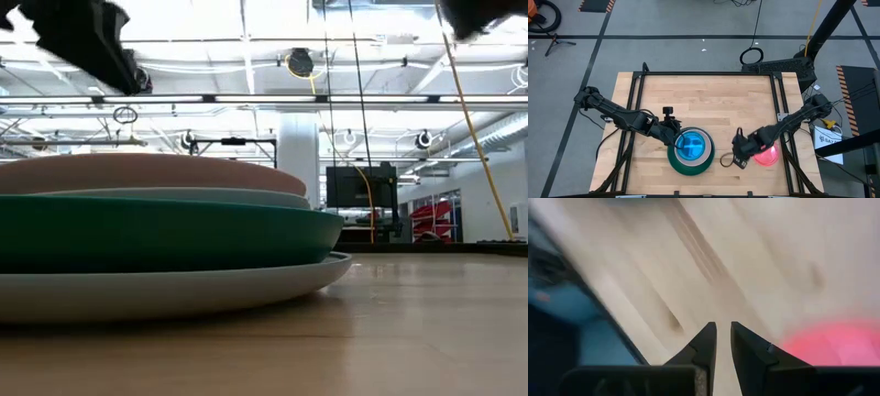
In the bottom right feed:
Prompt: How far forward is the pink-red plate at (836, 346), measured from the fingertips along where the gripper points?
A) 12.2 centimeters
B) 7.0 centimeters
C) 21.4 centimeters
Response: B) 7.0 centimeters

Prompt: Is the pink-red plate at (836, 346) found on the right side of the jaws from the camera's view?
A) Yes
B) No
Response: A) Yes

